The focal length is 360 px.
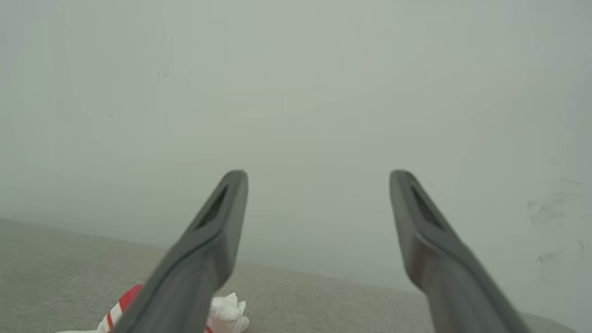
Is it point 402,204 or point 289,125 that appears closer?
point 402,204

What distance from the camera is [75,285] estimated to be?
0.42 meters

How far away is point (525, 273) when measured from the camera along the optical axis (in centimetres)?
63.1

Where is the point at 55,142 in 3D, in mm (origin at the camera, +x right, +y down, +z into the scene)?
(-492, -49, 741)

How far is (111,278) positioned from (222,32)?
43.2cm

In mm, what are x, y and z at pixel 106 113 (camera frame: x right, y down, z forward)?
(-368, -104, 707)

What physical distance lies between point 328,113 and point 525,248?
43.3cm

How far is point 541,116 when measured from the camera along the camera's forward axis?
1.876 feet

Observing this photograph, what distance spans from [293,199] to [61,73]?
517 millimetres

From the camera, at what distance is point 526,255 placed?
24.57 inches

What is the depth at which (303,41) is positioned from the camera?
614 millimetres

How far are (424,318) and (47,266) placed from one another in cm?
47.9

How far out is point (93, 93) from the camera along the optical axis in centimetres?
70.3

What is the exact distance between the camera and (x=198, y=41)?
0.65 m

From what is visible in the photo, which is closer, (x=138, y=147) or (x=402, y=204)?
(x=402, y=204)

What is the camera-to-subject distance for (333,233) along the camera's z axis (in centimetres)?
67.8

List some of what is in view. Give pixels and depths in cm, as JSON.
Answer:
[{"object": "pale wall", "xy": [504, 47], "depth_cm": 55.9}]

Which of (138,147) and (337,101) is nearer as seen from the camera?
(337,101)
